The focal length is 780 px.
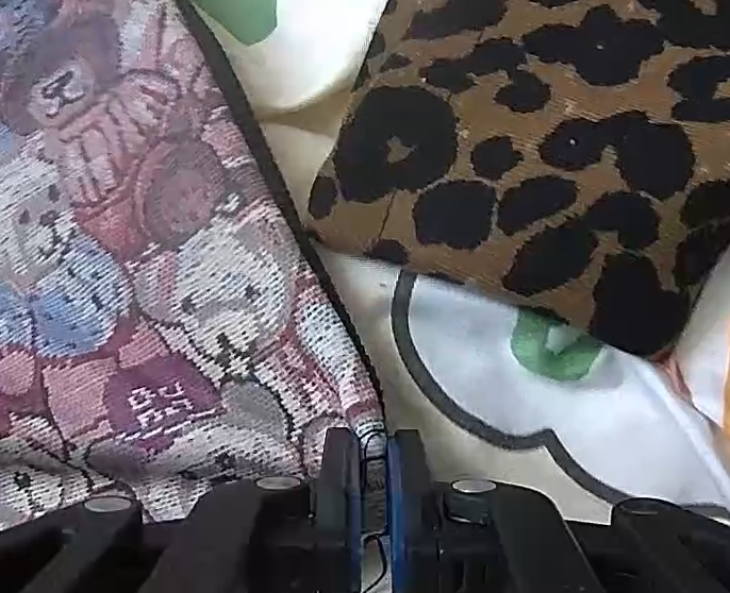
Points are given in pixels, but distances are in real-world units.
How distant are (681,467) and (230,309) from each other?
0.114m

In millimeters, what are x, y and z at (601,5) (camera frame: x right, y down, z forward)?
(59, -72, 179)

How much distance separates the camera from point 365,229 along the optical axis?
0.176 meters

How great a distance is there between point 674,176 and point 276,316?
3.68 inches

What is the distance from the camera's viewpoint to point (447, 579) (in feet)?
0.307

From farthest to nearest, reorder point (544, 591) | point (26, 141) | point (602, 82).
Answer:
point (26, 141) → point (602, 82) → point (544, 591)

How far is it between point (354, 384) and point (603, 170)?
0.071 meters

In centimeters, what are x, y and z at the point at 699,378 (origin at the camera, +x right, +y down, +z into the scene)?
(8.1, 2.1, 17.9)

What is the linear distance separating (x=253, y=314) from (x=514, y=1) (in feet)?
0.330

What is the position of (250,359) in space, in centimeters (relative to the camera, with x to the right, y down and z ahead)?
(-2.6, 1.4, 17.8)

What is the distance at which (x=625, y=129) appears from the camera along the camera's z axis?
166mm

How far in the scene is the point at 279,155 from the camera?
20.0 cm

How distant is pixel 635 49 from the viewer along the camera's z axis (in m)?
0.175

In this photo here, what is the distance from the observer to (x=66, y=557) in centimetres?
7.6

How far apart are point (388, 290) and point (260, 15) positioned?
94 millimetres

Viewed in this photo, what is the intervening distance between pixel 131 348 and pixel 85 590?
0.117 meters

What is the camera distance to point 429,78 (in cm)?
18.3

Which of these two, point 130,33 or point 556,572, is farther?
point 130,33

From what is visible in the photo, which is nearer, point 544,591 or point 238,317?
point 544,591

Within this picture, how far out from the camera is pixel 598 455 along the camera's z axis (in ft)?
0.598

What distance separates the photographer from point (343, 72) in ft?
0.673

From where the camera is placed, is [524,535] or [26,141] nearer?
[524,535]

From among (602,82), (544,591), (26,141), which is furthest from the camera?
(26,141)
